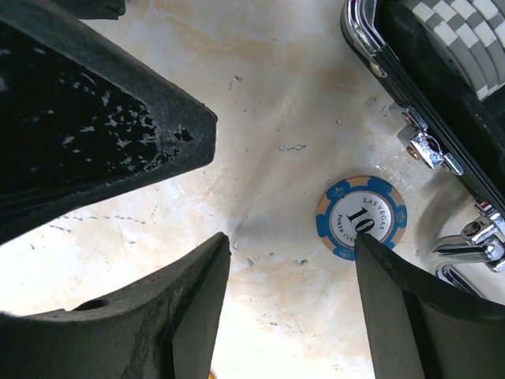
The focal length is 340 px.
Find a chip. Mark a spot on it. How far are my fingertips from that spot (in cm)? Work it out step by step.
Where the fingertips would meet: at (294, 239), depth: about 14.9 cm
Chip: at (362, 204), depth: about 14.9 cm
Ahead = object depth - fingertip depth = 14.9 - 14.9 = 0.0 cm
Right of the fingertips: about 3.0 cm
Down from the fingertips: about -1.5 cm
Total distance = sqrt(ahead^2 + right^2 + down^2) = sqrt(0.0^2 + 3.0^2 + (-1.5)^2) = 3.4 cm
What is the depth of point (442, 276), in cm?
15.0
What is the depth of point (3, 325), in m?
0.039
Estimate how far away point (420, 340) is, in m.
0.071
